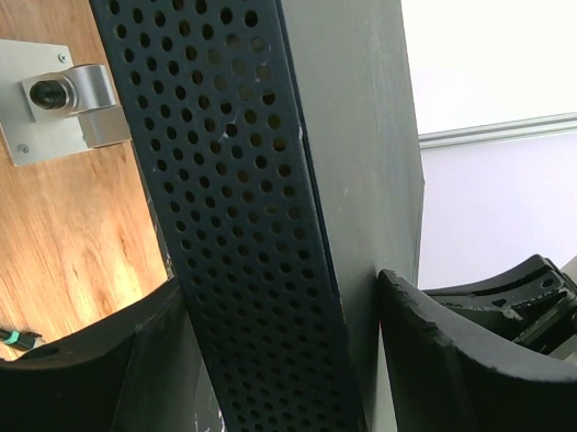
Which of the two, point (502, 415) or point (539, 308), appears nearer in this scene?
point (502, 415)

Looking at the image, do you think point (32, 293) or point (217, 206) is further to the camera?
point (32, 293)

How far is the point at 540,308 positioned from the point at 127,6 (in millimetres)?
288

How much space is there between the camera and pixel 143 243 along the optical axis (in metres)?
0.496

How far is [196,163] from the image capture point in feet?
0.319

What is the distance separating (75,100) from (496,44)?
85.7cm

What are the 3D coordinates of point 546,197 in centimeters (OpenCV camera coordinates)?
(55.4, -3.9, 89.6)

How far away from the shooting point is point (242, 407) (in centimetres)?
11.7

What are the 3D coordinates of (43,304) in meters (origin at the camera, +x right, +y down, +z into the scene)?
(-0.207, 0.075, 0.363)

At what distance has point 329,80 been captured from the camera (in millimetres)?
111

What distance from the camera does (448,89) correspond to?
0.936 m

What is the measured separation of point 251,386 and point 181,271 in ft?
0.120

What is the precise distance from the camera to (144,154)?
101mm

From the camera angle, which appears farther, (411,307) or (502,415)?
(411,307)

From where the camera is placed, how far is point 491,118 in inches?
37.04

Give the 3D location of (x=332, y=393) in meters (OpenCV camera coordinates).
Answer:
(0.011, 0.045, 0.107)

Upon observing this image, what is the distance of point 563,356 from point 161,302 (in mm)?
273

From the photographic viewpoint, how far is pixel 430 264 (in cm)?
92.4

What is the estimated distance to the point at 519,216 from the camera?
90.0 centimetres

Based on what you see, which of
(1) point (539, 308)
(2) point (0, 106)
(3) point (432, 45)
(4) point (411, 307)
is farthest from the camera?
(3) point (432, 45)

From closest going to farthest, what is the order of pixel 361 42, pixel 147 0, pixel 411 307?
pixel 147 0 < pixel 411 307 < pixel 361 42

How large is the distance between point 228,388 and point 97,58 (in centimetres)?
44.4

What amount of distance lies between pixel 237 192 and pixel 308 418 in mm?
63
